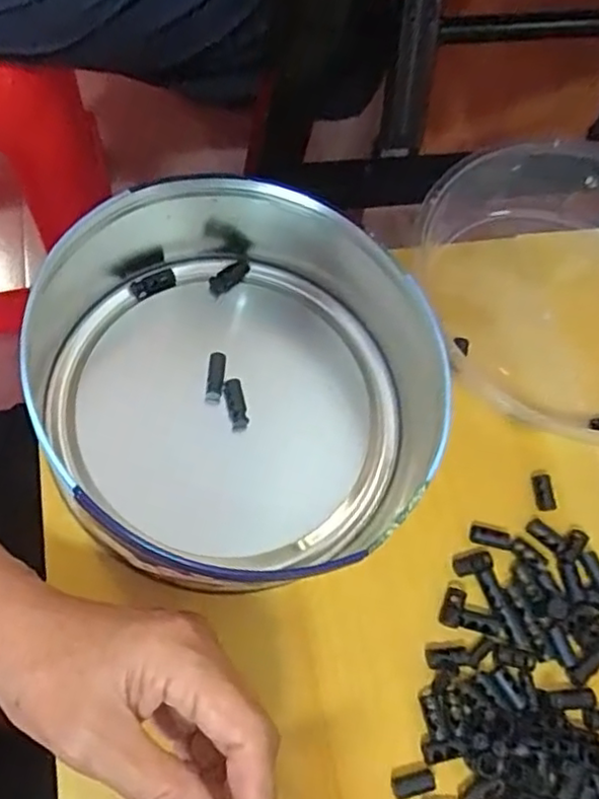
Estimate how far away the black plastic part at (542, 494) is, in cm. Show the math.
Edges: (539, 471), (547, 512)
Actual size ≈ 2.2 cm
Size in the image = √((547 - 539)² + (512 - 471)²) = 42 px
Focal length ≈ 660 px
Depth = focal length × actual size / size in the image = 660 × 2.2 / 42 = 34.6 cm
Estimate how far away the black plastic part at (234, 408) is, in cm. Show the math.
Edges: (230, 379), (242, 431)
Actual size ≈ 2.8 cm
Size in the image = √((242 - 230)² + (431 - 379)²) = 53 px
Depth = focal length × actual size / size in the image = 660 × 2.8 / 53 = 34.9 cm
